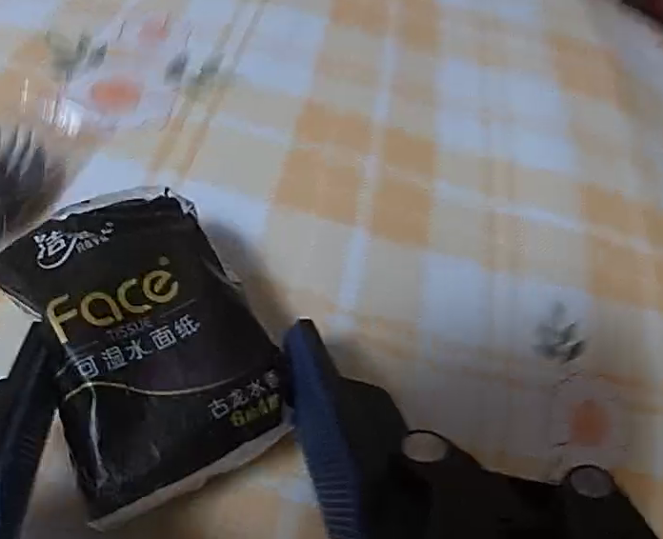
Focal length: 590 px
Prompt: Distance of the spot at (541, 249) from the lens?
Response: Somewhere near 0.182 meters.

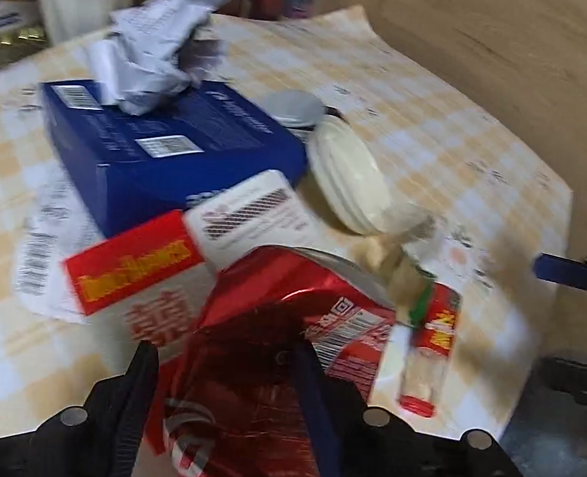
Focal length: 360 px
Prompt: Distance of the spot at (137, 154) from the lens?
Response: Somewhere near 0.149 meters.

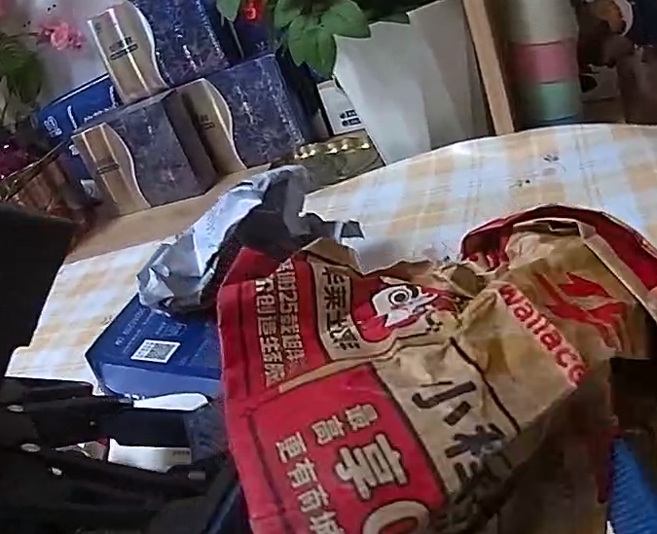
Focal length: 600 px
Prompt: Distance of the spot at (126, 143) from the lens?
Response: Somewhere near 0.906 meters.

